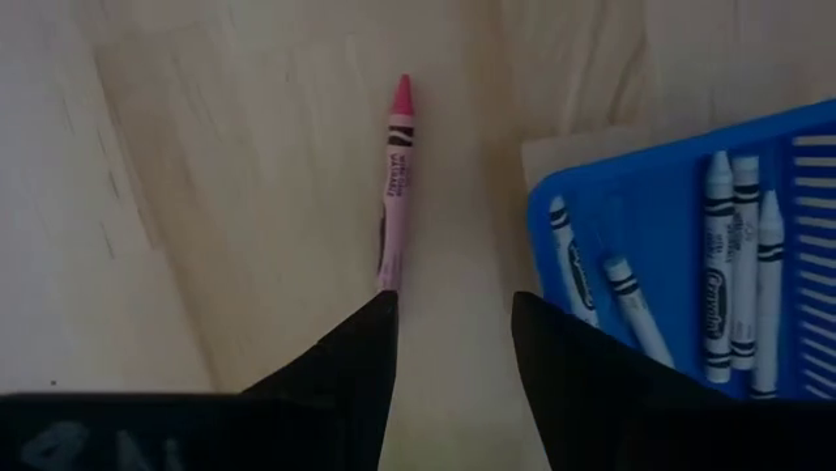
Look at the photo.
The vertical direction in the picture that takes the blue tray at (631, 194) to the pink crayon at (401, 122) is up.
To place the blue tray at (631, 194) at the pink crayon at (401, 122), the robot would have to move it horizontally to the left in the image.
